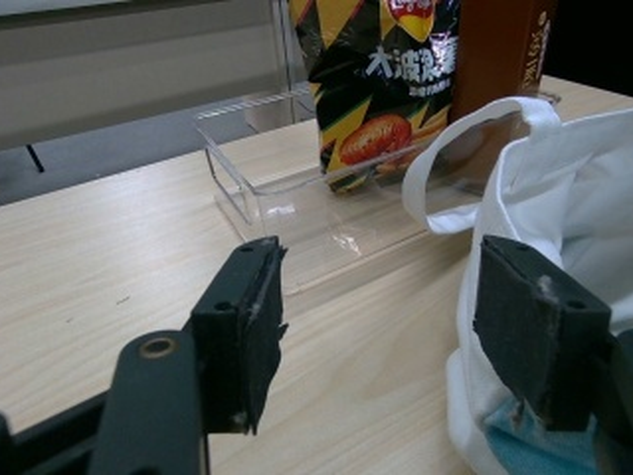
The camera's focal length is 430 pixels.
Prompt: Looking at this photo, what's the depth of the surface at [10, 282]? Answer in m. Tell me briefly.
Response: The surface at [10, 282] is at a depth of 0.328 m.

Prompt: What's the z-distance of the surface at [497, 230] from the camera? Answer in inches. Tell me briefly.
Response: The camera sees the surface at [497, 230] at a depth of 5.2 in.

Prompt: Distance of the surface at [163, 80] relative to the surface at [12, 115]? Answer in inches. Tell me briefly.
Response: Between the surface at [12, 115] and the surface at [163, 80], the distance is 17.8 in.

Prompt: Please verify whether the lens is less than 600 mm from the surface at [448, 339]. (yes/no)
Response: Yes

